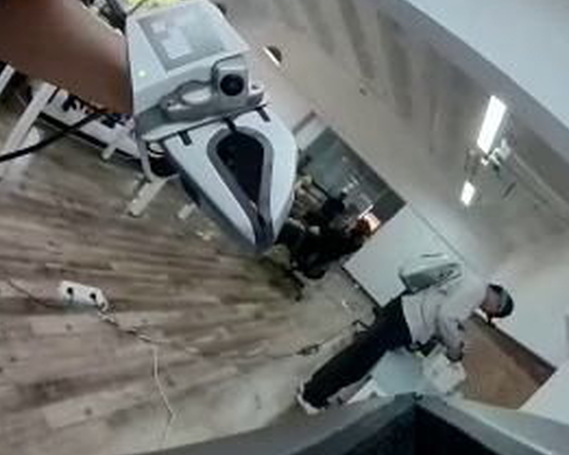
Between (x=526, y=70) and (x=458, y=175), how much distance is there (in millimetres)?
4182

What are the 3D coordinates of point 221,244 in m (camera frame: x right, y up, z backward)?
(-0.671, -0.180, -3.680)

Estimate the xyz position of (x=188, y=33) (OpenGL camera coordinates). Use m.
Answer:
(-0.086, 0.155, -0.265)

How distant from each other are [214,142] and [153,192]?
2.721 meters

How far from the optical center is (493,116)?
2.644 meters

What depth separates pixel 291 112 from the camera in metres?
6.318

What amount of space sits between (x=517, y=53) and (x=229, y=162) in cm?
144.7

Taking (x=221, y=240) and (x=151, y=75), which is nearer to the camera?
(x=151, y=75)

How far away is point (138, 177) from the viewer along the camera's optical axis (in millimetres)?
3336

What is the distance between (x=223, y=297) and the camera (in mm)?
2835

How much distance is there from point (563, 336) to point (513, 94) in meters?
1.404

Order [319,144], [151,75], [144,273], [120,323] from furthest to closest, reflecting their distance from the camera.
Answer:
[319,144]
[144,273]
[120,323]
[151,75]

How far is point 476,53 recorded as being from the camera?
3.865ft

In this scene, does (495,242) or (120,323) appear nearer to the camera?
(120,323)

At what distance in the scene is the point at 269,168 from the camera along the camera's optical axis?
25.9 cm

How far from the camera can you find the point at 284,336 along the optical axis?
3.006 metres

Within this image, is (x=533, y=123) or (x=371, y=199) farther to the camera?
(x=371, y=199)

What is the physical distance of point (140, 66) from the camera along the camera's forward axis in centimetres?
25.5

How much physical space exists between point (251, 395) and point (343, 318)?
2721 mm

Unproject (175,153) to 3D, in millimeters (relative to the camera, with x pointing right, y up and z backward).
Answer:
(-81, 53, -254)

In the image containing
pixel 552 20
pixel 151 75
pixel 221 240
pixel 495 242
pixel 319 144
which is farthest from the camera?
pixel 319 144

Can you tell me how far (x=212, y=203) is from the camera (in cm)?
24.2

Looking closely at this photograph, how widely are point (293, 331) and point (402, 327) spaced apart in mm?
1408
